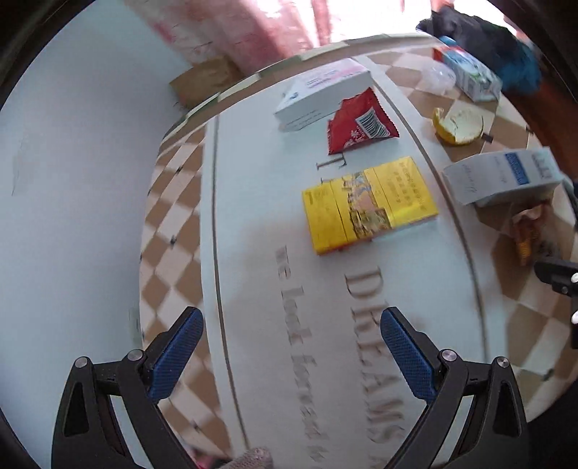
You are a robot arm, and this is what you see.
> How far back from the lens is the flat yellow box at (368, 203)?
6.4 inches.
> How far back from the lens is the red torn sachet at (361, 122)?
6.2 inches.
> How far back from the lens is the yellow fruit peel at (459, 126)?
5.8 inches.
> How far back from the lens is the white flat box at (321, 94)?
7.4 inches.
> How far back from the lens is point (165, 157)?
13.1 inches.
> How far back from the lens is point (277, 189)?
8.3 inches.
